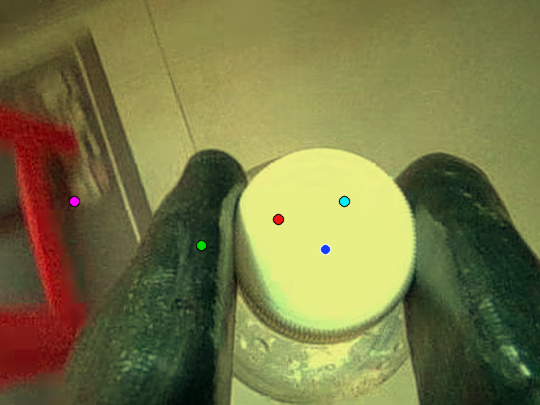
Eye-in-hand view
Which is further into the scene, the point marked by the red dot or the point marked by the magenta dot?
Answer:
I think the point marked by the magenta dot.
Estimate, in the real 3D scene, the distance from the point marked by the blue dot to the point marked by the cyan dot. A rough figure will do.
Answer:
That's roughly 8mm.
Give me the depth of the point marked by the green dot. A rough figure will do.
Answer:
Approximately 73mm.
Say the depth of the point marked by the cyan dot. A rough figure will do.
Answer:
I'd estimate 87mm.
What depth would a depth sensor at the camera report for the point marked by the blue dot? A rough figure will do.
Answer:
Roughly 83mm.
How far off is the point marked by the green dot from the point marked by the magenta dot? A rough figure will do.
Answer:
They're about 802mm apart.
